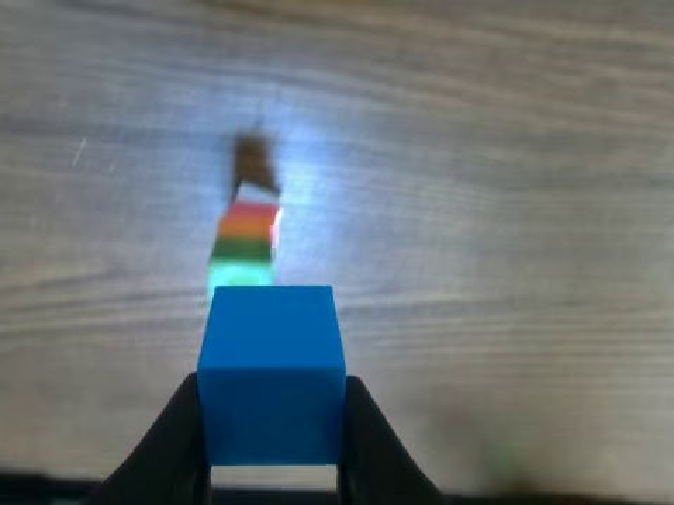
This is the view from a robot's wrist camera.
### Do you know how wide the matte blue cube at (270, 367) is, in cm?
~2.5 cm

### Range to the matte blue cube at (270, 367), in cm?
~7.8 cm

